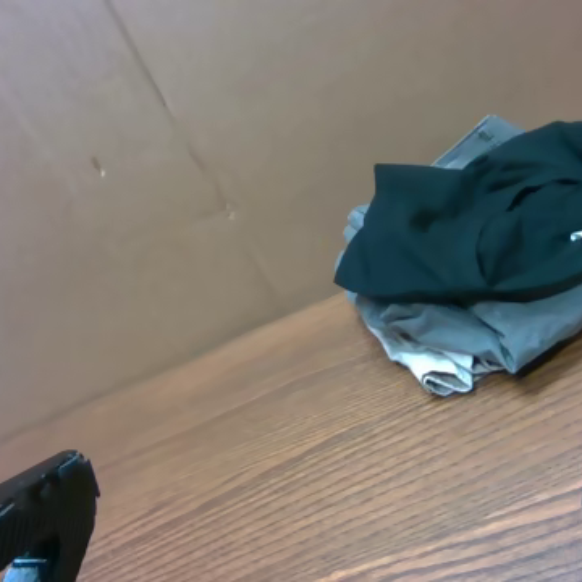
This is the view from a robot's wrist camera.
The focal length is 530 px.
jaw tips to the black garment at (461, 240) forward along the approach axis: 11.6 inches
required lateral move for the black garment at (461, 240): right
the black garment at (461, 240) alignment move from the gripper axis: right: 3.4 inches, down: 2.2 inches
